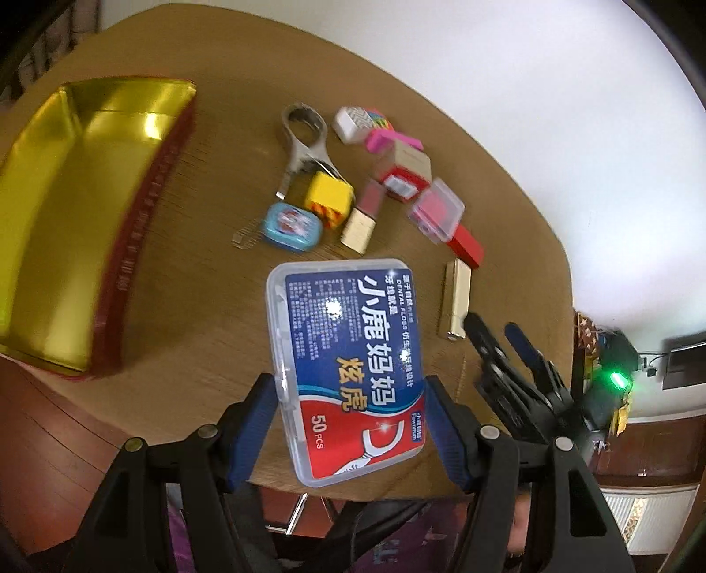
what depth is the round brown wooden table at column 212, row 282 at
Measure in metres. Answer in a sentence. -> The camera is separated from the round brown wooden table at column 212, row 282 by 0.167 meters.
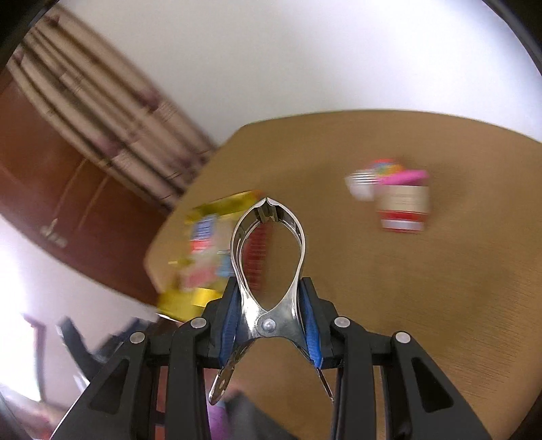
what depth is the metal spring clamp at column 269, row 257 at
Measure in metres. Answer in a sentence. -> The camera is separated from the metal spring clamp at column 269, row 257 by 0.301 meters.
